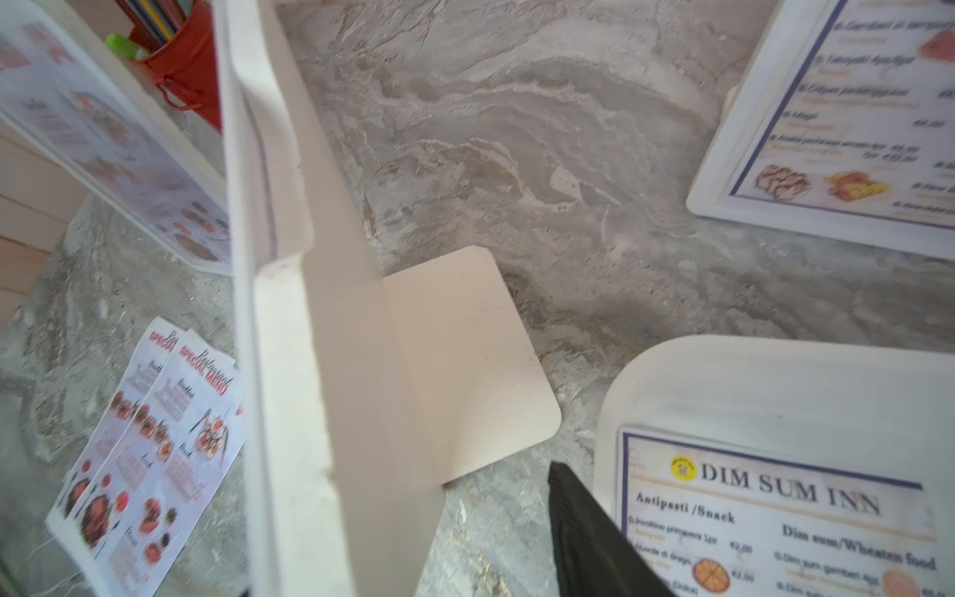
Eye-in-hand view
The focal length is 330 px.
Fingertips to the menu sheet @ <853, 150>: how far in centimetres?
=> Roughly 26 centimeters
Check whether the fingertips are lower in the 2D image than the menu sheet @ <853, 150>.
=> Yes
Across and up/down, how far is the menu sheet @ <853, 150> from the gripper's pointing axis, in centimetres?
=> 21 centimeters right, then 7 centimeters up
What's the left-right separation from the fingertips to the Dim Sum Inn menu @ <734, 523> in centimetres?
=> 15 centimeters right
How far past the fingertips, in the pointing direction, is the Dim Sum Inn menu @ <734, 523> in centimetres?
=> Roughly 5 centimeters
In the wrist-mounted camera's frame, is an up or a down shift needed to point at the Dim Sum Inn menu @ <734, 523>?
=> Down
